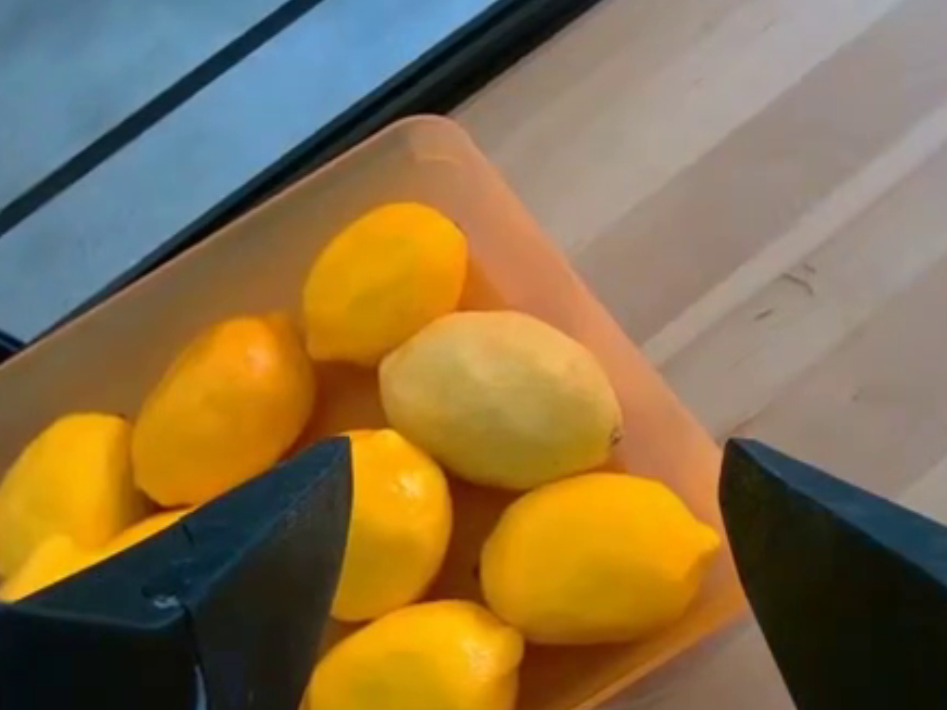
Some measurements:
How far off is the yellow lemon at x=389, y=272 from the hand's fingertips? 14.9 centimeters
